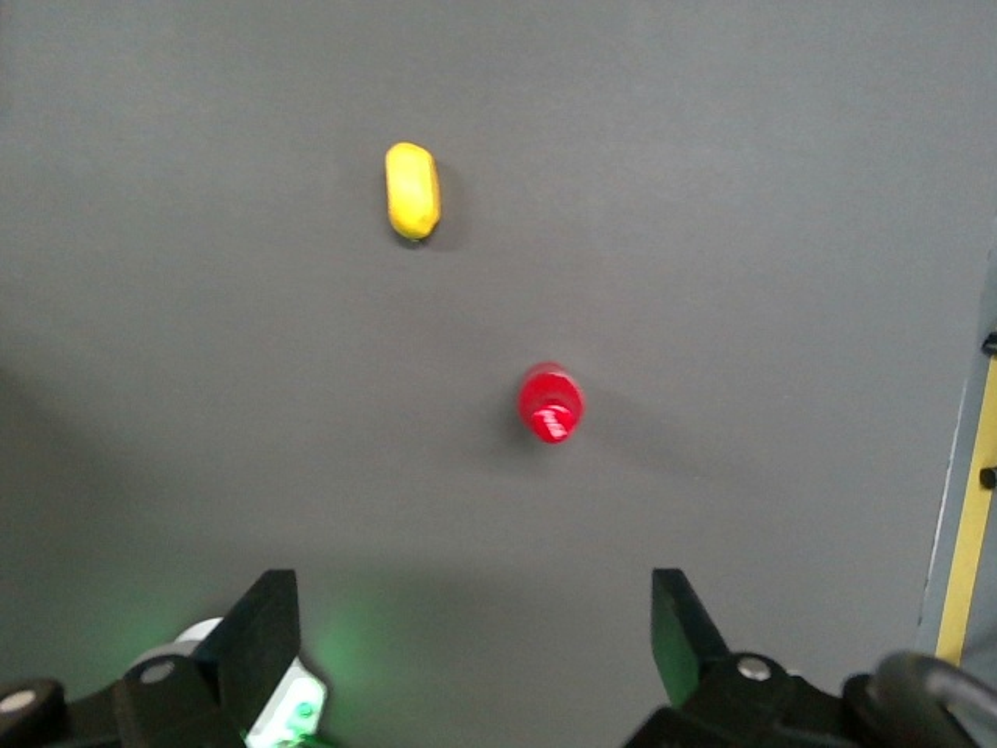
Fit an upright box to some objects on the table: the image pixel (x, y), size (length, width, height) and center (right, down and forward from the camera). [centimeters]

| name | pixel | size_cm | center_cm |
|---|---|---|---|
| red bottle | [550, 401] | [4.7, 3.9, 17.8] | [4.1, 1.8, 48.8] |
| yellow capsule-shaped object | [413, 198] | [8.0, 4.2, 4.9] | [-7.4, -16.1, 54.1] |

